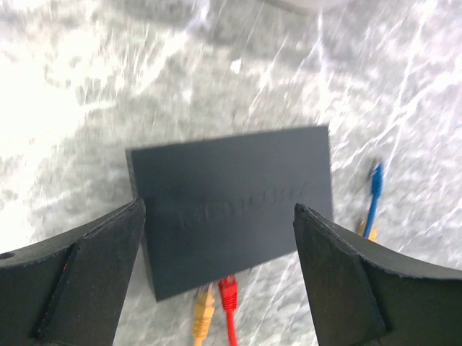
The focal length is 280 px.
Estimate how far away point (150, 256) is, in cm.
17.5
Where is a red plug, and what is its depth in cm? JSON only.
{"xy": [228, 285], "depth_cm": 21.3}
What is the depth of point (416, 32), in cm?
31.4
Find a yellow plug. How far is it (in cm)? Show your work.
Location: (204, 309)
Endpoints: (194, 315), (211, 317)
Span in the image = sqrt((211 - 194)^2 + (317 - 315)^2) = 17 px
Actual span ≈ 1.3 cm
Depth = focal length * actual span / span in the image = 280 * 1.3 / 17 = 21.4 cm
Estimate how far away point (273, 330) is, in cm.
26.0
